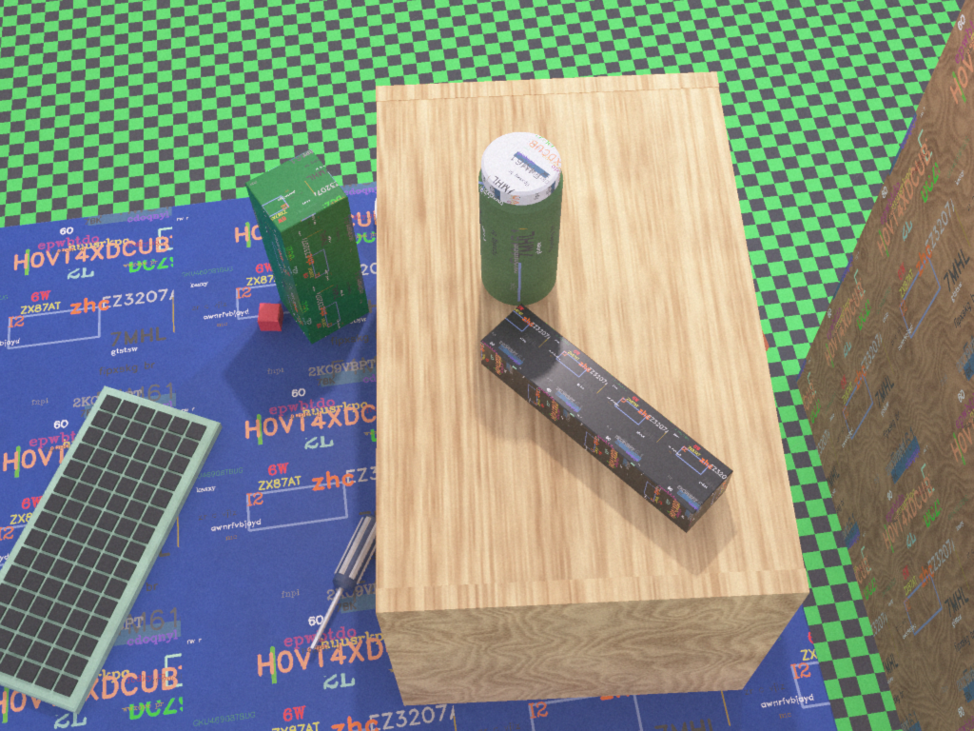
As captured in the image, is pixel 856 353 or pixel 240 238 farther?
pixel 856 353

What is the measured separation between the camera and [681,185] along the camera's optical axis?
3.338 feet

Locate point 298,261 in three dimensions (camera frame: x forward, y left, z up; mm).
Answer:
(1135, 177, 98)

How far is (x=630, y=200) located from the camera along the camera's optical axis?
3.315ft

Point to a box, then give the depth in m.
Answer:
(605, 417), 0.872 m

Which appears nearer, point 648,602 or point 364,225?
point 648,602

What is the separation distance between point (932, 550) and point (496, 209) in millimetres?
945

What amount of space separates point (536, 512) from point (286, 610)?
35.5 centimetres

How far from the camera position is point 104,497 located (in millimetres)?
1164

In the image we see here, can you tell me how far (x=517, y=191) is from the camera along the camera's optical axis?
0.832 meters

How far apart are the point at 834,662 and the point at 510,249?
1135 mm

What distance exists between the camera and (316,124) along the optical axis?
227.1 cm

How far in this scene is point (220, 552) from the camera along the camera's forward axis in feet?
3.786

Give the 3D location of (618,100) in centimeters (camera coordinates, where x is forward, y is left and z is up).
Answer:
(106.3, -11.6, 23.3)

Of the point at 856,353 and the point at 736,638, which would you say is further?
the point at 856,353

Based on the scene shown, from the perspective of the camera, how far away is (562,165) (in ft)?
3.377

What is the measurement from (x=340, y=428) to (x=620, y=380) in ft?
1.263

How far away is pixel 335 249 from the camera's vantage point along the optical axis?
45.53 inches

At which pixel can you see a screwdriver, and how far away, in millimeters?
[352,565], 1122 millimeters
